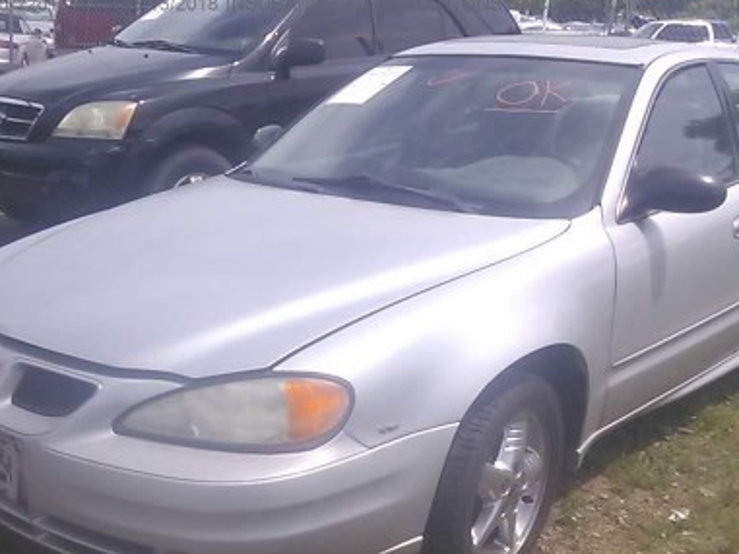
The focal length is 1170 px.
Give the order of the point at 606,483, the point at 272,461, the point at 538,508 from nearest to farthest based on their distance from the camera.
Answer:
the point at 272,461 → the point at 538,508 → the point at 606,483

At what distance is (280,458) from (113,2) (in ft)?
44.5

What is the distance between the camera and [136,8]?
15116 millimetres

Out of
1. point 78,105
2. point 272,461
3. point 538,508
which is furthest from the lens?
point 78,105

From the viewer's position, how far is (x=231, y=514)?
9.33 feet

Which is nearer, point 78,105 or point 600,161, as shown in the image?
point 600,161

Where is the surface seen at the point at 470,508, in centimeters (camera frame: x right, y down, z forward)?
(28, 65, 326)

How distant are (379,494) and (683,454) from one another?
212cm

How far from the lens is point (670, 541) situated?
13.2ft

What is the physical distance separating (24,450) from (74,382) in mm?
220

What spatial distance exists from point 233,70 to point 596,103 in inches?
141

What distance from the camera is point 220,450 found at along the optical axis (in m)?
2.90

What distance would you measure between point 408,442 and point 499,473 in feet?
1.46

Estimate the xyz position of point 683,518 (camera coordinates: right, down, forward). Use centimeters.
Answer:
(114, 87, 420)

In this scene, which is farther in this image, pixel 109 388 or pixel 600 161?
pixel 600 161

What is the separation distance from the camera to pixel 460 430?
3221 millimetres

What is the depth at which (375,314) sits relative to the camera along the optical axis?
10.4 feet

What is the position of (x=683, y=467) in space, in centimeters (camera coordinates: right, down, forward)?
(124, 76, 460)

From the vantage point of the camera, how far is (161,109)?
6932 millimetres

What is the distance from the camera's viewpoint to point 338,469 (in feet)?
9.58

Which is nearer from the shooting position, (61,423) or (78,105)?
(61,423)

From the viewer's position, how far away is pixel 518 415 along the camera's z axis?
3.46m

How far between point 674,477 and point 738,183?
1200 millimetres
